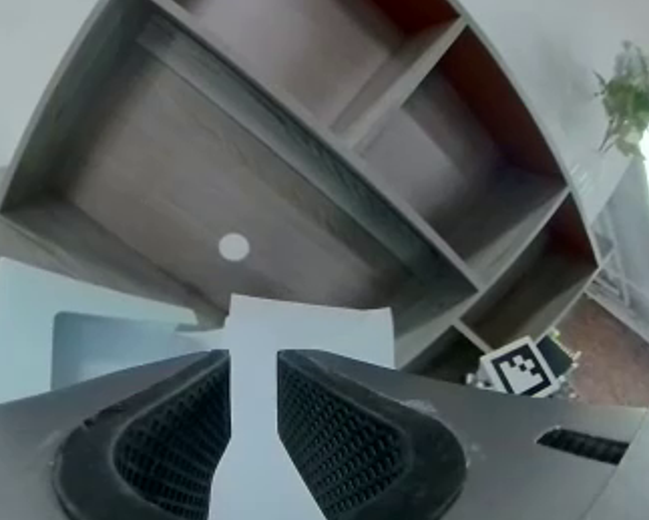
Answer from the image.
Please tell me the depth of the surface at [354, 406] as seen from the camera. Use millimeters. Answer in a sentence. The surface at [354, 406] sits 77 mm from the camera.
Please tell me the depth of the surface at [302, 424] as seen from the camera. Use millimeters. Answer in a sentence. The surface at [302, 424] sits 99 mm from the camera.
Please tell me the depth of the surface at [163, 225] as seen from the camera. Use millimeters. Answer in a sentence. The surface at [163, 225] sits 437 mm from the camera.
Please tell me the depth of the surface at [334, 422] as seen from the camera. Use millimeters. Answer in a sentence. The surface at [334, 422] sits 84 mm from the camera.
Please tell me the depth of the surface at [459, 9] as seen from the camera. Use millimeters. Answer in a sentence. The surface at [459, 9] sits 271 mm from the camera.
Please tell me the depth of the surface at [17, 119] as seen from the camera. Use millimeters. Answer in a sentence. The surface at [17, 119] sits 290 mm from the camera.
